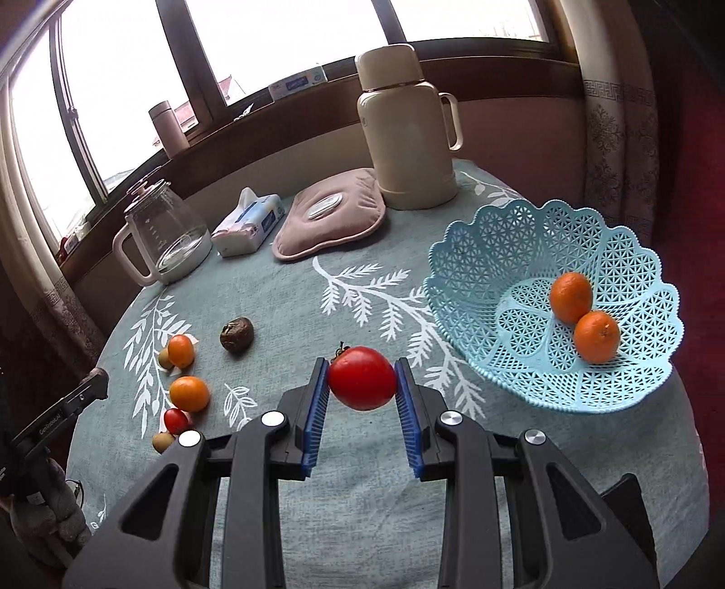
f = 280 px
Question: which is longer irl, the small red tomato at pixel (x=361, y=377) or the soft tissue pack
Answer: The soft tissue pack.

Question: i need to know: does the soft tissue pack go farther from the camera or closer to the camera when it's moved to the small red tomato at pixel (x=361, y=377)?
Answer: Closer.

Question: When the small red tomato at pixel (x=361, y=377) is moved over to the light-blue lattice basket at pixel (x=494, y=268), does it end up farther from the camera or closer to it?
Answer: Farther.

